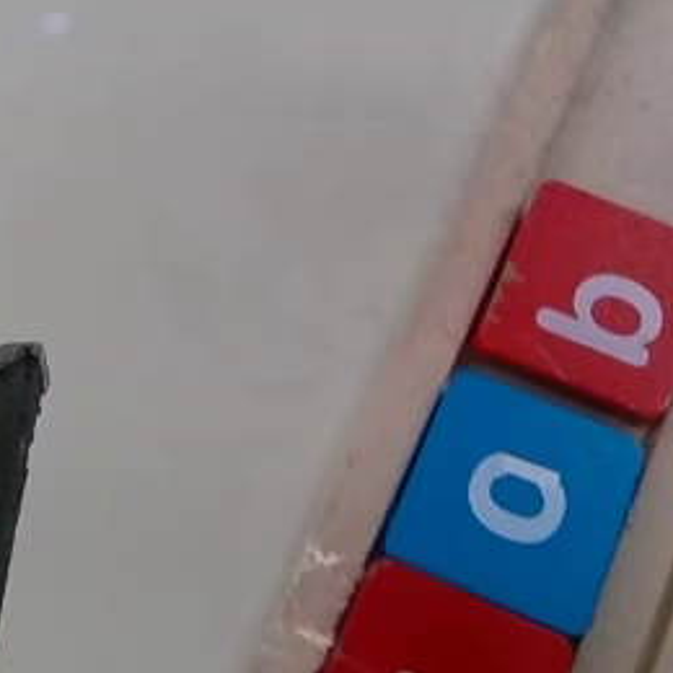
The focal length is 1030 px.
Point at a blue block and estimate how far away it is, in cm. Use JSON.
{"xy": [513, 508], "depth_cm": 14.7}
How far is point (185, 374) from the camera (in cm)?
16.0
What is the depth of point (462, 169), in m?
0.17
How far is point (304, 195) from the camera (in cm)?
17.1
